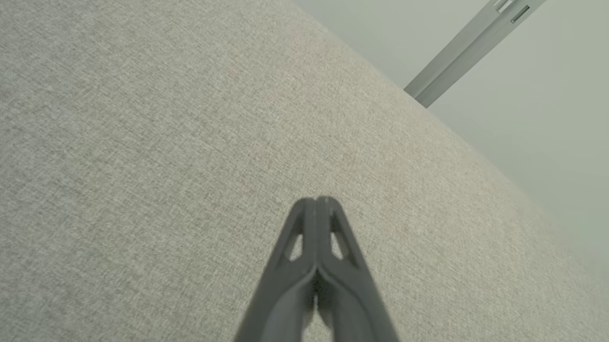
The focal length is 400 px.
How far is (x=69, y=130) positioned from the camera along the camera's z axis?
173 mm

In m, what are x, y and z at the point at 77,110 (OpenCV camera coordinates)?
(-0.103, -0.028, 0.180)

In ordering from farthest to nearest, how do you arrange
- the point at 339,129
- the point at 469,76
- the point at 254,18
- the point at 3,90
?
the point at 469,76
the point at 254,18
the point at 339,129
the point at 3,90

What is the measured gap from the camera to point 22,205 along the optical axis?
0.14 meters

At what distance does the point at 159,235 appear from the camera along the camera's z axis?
0.17 m

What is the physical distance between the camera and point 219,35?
11.08 inches

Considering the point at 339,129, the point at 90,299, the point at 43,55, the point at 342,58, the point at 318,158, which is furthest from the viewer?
the point at 342,58

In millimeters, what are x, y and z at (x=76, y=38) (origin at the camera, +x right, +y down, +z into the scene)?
(-118, -69, 206)

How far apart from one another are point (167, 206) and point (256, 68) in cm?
14.0

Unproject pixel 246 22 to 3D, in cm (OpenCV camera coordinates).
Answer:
(-4.5, -11.9, 31.7)

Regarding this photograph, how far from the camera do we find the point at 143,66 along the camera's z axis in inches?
8.69

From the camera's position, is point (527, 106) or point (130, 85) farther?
point (527, 106)

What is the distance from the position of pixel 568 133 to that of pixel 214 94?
2.636 ft

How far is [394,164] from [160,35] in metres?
0.19

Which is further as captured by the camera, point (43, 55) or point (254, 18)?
point (254, 18)

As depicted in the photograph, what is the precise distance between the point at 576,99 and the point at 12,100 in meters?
0.87

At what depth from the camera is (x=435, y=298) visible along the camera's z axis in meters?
0.24

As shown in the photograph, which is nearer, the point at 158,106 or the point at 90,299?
the point at 90,299

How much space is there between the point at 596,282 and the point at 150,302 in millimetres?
482

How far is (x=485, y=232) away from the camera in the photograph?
32.6 centimetres

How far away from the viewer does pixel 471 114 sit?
2.657ft

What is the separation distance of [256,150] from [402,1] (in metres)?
0.58

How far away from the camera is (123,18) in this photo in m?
0.23
